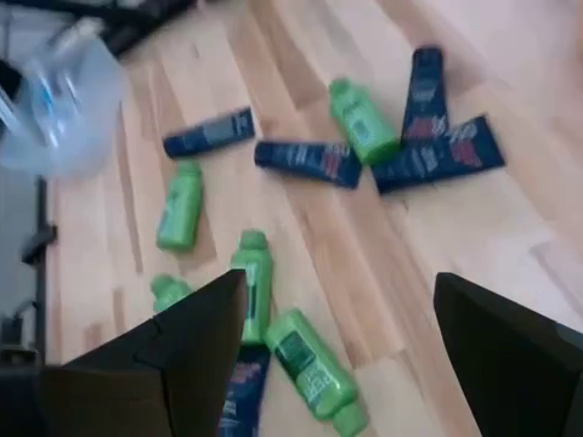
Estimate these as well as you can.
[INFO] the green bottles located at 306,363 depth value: 290 mm.
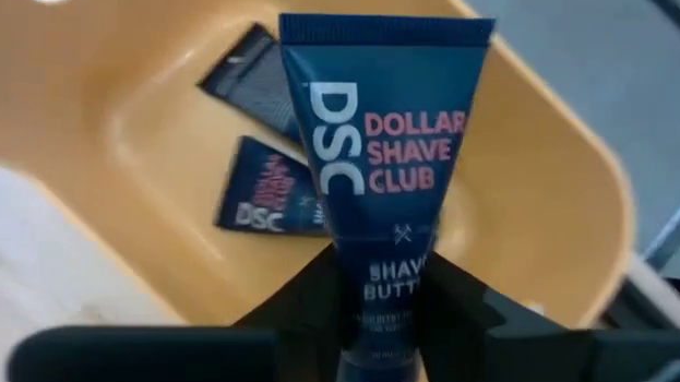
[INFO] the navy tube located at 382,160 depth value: 70 mm.
